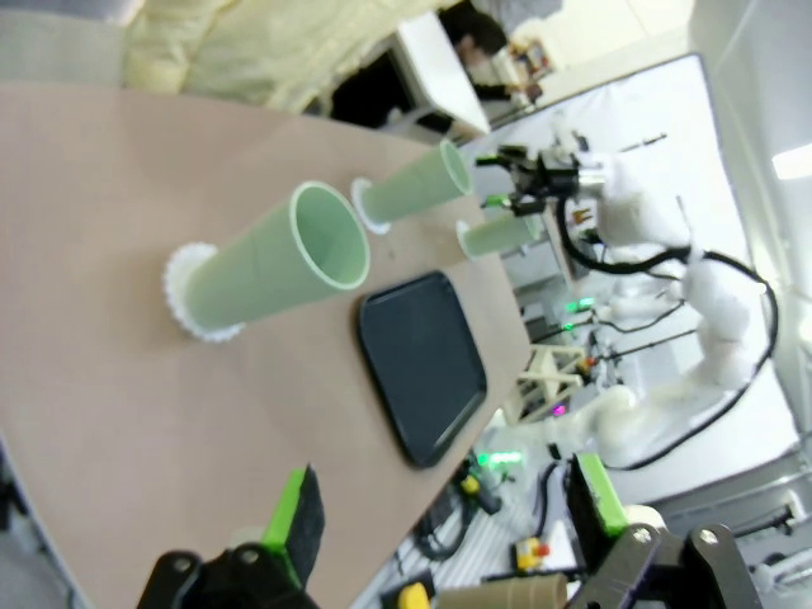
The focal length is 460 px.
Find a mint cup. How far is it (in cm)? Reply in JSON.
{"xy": [272, 256], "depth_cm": 32.3}
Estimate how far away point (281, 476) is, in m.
0.427
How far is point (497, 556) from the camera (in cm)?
104.8
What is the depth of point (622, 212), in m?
0.719
